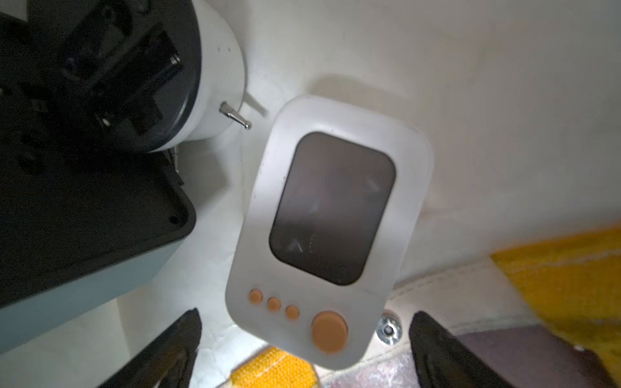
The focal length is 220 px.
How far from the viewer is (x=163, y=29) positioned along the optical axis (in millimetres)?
88

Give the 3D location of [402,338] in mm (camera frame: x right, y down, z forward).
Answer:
(54, 73, 118)

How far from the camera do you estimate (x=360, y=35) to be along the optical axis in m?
0.109

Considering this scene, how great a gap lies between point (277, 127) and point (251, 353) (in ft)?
0.435

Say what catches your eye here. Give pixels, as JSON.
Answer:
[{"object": "clock", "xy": [329, 208]}, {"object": "strap", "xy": [564, 278]}]

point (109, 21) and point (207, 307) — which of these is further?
point (207, 307)

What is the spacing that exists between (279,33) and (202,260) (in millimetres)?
136

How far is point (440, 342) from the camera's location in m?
0.074

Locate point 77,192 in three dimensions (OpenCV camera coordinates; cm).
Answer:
(-9.4, -0.1, 9.1)

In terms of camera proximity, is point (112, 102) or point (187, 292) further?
point (187, 292)

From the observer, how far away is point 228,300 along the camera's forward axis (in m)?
0.100

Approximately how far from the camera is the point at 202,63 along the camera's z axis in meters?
0.089

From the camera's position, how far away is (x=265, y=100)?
0.393ft

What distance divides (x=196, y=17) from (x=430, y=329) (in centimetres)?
14.3

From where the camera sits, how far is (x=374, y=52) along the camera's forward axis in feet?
0.355

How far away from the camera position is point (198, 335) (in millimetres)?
93

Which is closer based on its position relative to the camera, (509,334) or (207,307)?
(509,334)

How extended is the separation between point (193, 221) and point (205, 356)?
96 millimetres
